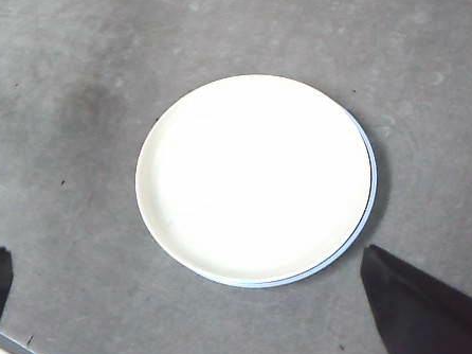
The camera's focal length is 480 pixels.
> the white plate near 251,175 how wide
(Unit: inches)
Approximately 8.5 in.
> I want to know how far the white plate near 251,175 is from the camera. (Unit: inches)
Approximately 17.5 in.
